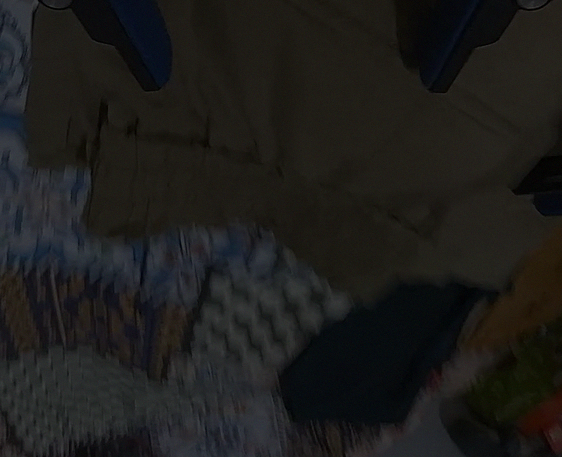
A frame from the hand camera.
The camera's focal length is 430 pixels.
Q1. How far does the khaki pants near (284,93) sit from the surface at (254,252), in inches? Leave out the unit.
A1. 5.6

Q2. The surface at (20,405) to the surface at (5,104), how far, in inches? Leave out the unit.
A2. 14.1

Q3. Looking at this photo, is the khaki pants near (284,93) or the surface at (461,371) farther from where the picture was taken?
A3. surface at (461,371)

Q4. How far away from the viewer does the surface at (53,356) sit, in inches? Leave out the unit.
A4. 14.1

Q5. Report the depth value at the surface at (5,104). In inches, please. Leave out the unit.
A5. 6.7

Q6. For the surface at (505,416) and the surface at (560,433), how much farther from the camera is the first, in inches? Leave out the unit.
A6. 8.4

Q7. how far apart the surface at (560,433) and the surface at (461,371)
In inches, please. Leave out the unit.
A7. 29.4

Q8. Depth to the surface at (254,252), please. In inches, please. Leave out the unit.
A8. 10.7

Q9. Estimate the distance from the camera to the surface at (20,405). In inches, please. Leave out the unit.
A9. 14.8

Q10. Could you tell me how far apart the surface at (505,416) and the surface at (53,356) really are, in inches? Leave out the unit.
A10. 64.9

